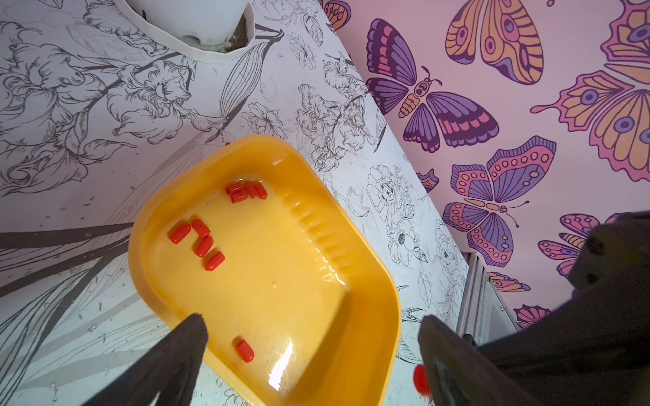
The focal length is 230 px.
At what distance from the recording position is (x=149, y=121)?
0.22 m

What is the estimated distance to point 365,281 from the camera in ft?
0.92

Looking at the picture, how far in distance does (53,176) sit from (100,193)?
0.03 meters

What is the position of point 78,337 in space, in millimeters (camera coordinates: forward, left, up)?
(153, 159, -87)

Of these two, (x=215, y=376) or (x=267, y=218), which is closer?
(x=215, y=376)

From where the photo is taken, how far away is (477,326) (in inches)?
18.72

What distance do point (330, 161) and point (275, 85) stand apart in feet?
0.43

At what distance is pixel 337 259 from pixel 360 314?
0.07 meters

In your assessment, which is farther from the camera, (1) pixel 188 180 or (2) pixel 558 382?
(1) pixel 188 180

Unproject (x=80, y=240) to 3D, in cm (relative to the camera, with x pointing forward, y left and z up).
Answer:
(16.7, 17.1, -2.9)

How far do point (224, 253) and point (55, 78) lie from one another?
192mm

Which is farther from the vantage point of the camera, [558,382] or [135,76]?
[135,76]

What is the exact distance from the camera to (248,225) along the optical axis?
0.24 metres

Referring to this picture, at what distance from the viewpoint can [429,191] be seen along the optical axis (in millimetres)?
584

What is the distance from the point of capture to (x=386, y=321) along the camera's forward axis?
0.826 feet

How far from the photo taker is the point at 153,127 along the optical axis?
219mm

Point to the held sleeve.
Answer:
[420,380]

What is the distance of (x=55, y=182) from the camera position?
168 millimetres
